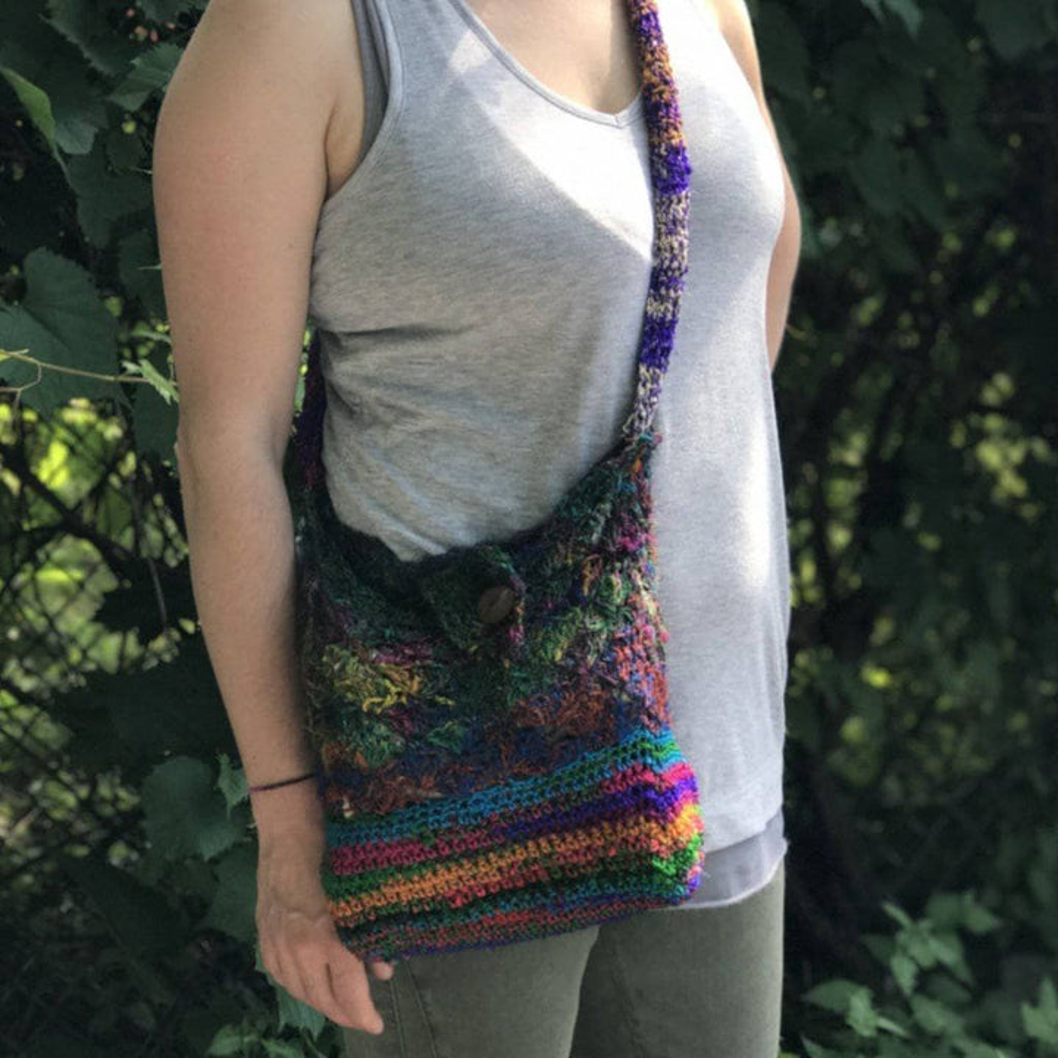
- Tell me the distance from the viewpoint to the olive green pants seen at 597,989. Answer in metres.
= 2.20
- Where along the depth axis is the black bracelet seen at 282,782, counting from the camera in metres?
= 2.07
